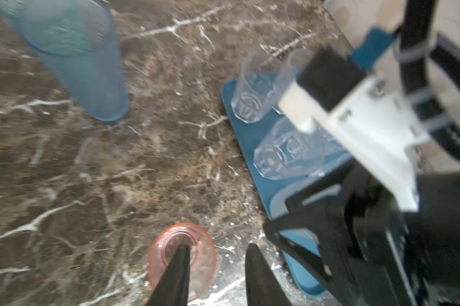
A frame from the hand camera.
Query: What is the distance that the fingertips are from the blue tray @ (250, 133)?
Result: 11.0 in
Query: What horizontal-and-vertical displacement aligns the gripper with the blue tumbler @ (64, 23)?
Result: left 7.0 in / up 4.5 in
